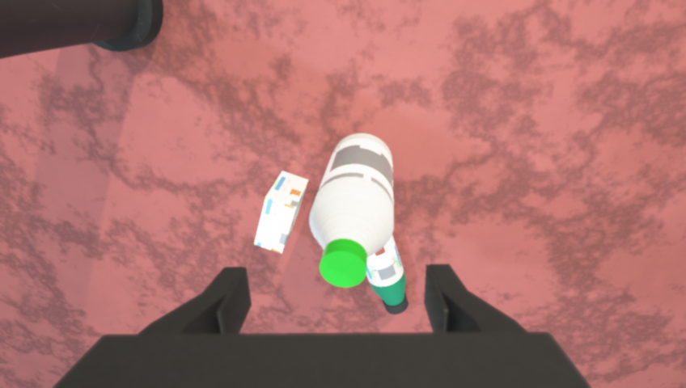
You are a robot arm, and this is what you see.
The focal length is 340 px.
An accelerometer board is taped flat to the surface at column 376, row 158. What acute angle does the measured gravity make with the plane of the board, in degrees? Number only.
0
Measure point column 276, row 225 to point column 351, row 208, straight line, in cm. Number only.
13
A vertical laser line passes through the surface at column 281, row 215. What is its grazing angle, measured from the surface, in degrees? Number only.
90
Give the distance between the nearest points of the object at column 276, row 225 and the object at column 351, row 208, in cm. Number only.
3
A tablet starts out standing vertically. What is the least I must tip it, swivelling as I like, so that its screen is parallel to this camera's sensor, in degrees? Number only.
60
